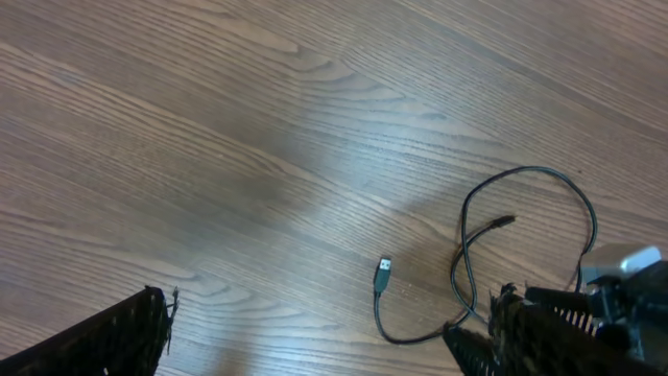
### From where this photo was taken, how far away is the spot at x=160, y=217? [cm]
37.9 centimetres

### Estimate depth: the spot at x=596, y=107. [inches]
16.4 inches

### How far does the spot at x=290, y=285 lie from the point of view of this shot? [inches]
16.0 inches

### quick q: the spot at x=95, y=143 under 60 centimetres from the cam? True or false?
True

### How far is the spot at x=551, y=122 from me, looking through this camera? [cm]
41.4 centimetres

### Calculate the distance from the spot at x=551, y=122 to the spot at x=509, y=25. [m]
0.128 metres

